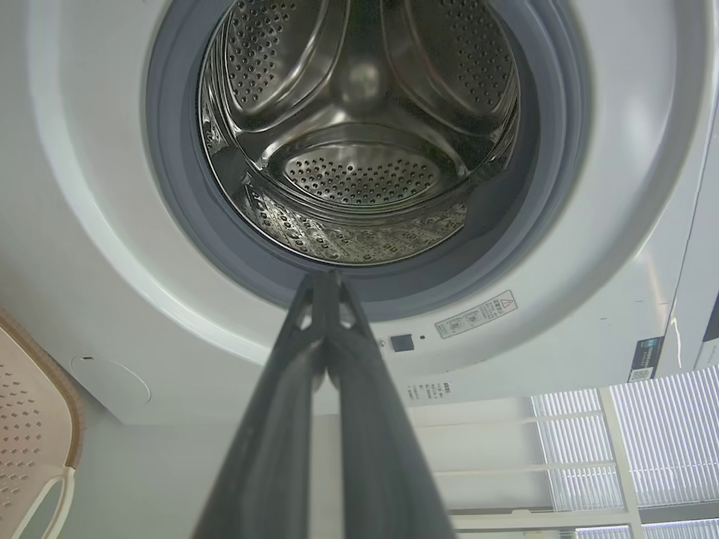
Operator: From this vantage point, how far off is the spot at pixel 126,64, in inches? Digits only.
Robot: 10.2
Operator: Can you tell me which is farther away, the spot at pixel 427,198 or the spot at pixel 234,110?
Robot: spot at pixel 427,198
Operator: Which one is farther, camera-wise: the spot at pixel 183,382 or the spot at pixel 619,43?
Robot: spot at pixel 183,382
Operator: What's the distance from my viewpoint to the spot at pixel 192,31, in inches? Digits only.
Robot: 9.7
Operator: Straight-line distance, the spot at pixel 126,64 to the spot at pixel 192,31, in inches? Digits only.
Robot: 2.4
